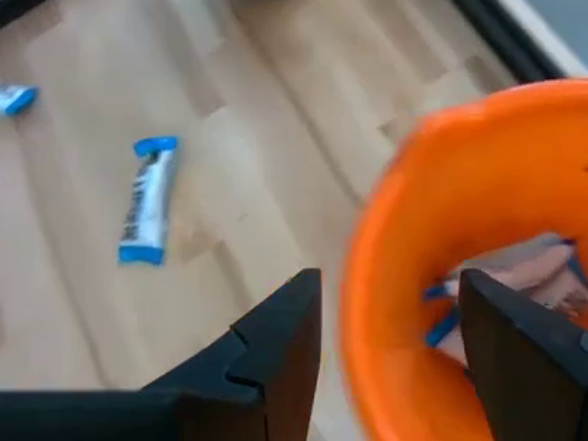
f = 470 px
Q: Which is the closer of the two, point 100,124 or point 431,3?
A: point 431,3
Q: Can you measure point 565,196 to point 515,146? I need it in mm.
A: 57 mm
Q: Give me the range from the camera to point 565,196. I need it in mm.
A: 221 mm
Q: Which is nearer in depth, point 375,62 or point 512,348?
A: point 512,348
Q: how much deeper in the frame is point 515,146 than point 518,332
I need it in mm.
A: 115 mm
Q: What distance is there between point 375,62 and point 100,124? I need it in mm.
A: 228 mm
